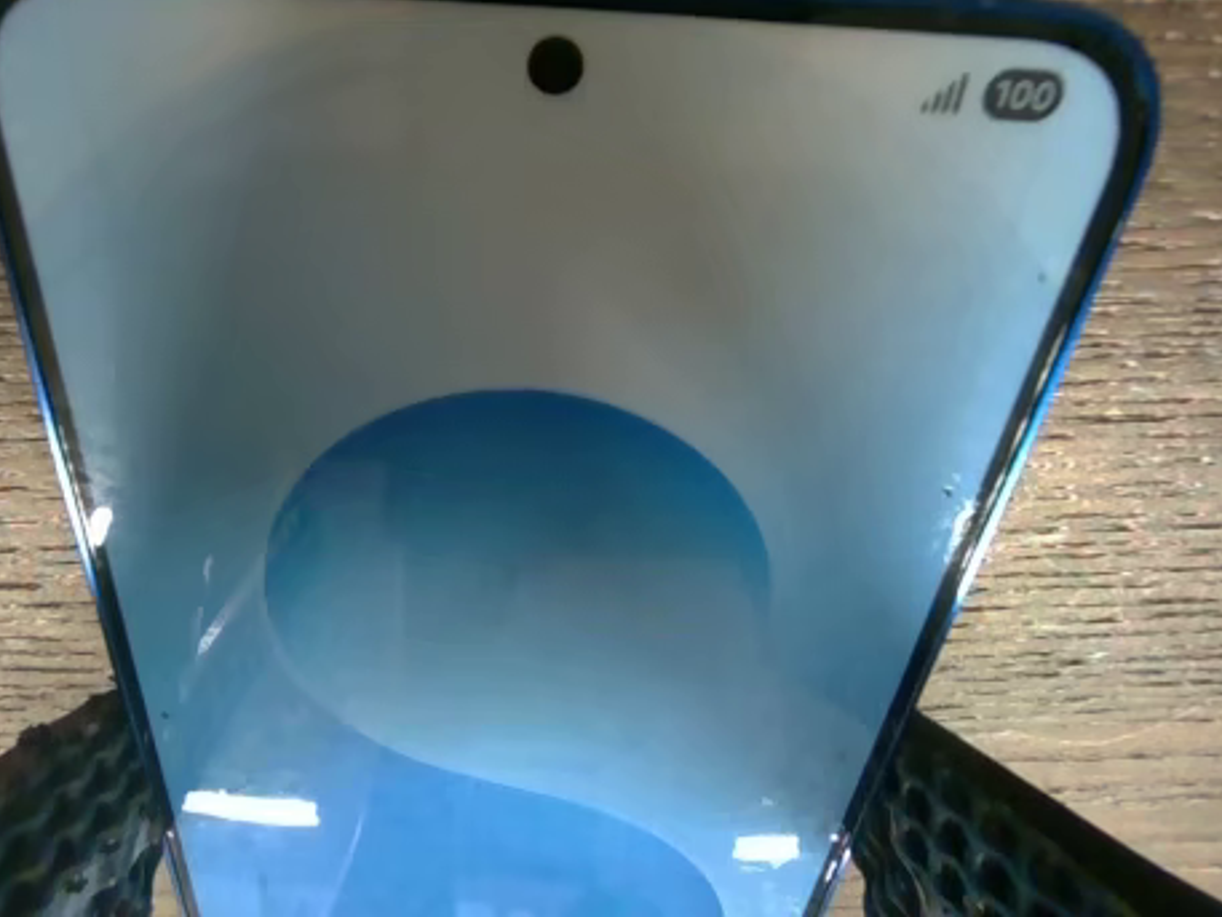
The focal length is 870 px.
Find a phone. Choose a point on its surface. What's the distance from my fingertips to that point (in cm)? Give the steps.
Where the fingertips would meet: at (518, 744), depth ~ 9.5 cm
Phone: at (557, 274), depth ~ 6.0 cm
Forward = object depth - fingertip depth = 6.0 - 9.5 = -3.5 cm
Right of the fingertips ~ 0.3 cm
Down from the fingertips ~ -4.5 cm
Distance = sqrt(forward**2 + right**2 + down**2) = sqrt((-3.5)**2 + 0.3**2 + (-4.5)**2) = 5.7 cm
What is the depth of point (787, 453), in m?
0.067
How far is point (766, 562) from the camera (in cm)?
7.2
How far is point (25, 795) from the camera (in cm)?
6.9
